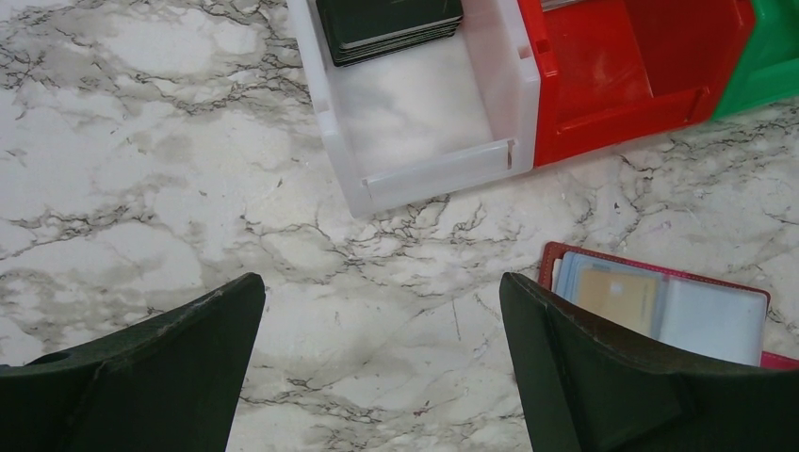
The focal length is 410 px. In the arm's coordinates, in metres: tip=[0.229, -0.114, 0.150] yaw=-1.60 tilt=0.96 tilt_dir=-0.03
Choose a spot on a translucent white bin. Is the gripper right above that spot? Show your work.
Translucent white bin: at (425, 110)
Going straight down, the gripper lands at: (390, 274)
Error right in the image ≈ 0.025 m
Error up in the image ≈ 0.116 m
Image right, in the arm's axes = (cos(yaw), sin(yaw)) = (cos(-1.60), sin(-1.60)) = (-0.029, -1.000)
Image up, in the arm's axes = (-sin(yaw), cos(yaw)) = (1.000, -0.029)
Move = error right × image right + error up × image up = 0.025 × (-0.029, -1.000) + 0.116 × (1.000, -0.029) = (0.115, -0.028) m
Target = tip + move = (0.229, -0.114) + (0.115, -0.028) = (0.344, -0.142) m
Distance to move = √(0.115² + (-0.028)²) = 0.118 m
Lined up (within 0.02 m)? 0.118 ≥ 0.02, so no
